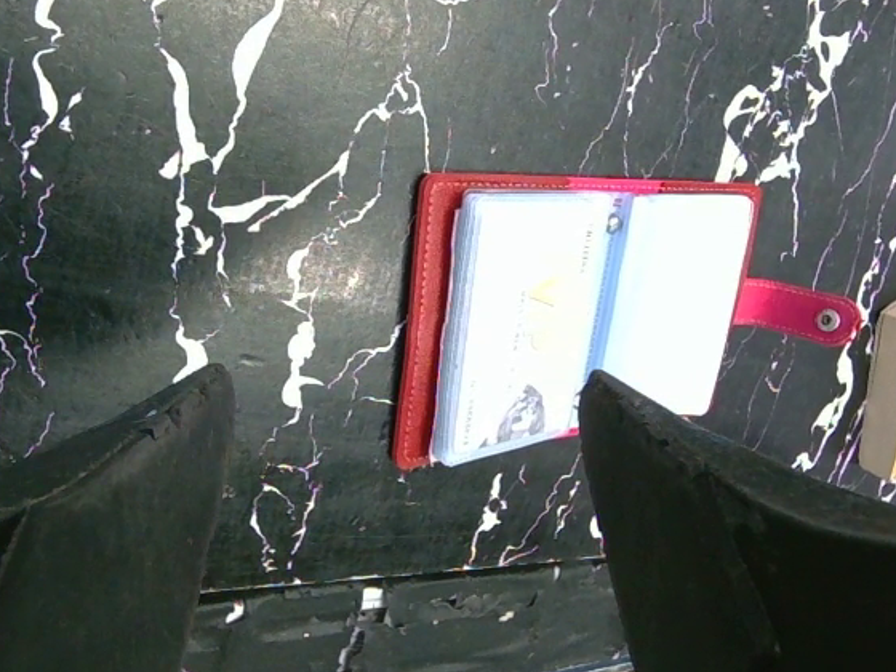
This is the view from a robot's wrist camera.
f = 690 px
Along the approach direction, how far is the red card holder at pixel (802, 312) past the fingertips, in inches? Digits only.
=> 4.0
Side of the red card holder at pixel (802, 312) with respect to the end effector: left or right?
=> right
